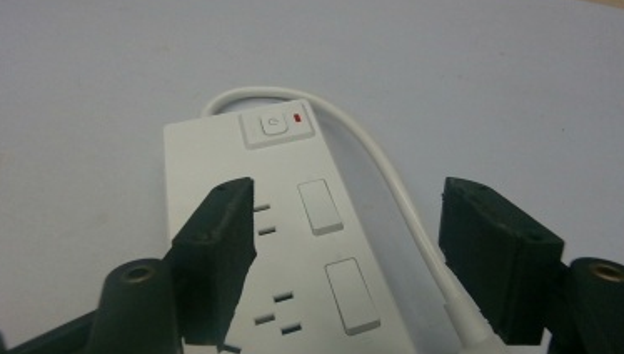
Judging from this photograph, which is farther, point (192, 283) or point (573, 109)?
point (573, 109)

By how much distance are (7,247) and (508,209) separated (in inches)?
8.83

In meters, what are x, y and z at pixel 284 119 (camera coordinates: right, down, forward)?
(-0.015, -0.032, 0.203)

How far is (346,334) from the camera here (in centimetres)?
13.6

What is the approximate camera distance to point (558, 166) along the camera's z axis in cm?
22.2

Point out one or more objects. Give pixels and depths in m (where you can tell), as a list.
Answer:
- cord (412, 224)
- strip (296, 257): 0.155 m
- small red light (297, 114): 0.206 m

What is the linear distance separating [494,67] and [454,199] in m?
0.24

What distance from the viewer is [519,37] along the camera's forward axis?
0.31 metres

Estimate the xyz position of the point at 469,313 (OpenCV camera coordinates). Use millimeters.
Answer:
(60, 52, 136)

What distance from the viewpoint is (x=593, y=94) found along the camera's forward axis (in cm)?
26.4

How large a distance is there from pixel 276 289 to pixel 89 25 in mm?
296

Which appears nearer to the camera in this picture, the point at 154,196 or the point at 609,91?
the point at 154,196

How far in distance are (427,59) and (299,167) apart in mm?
166

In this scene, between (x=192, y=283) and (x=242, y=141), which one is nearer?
(x=192, y=283)

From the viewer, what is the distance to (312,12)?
0.33m

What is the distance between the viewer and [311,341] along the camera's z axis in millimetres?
135

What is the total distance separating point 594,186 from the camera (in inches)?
8.37

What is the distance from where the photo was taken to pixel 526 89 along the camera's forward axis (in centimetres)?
26.6
